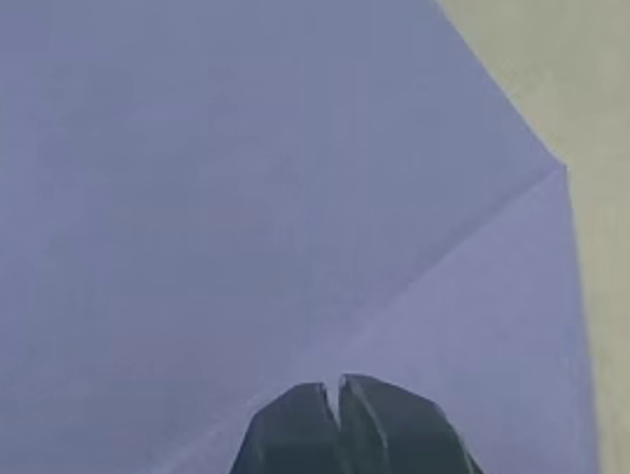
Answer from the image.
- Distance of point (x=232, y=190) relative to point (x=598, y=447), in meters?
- 0.055 m
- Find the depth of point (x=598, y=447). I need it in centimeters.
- 11.2 cm
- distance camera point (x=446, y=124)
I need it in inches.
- 5.2 in
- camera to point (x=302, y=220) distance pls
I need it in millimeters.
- 117 mm
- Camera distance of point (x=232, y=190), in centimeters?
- 11.6 cm
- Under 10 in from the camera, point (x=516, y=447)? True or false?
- true
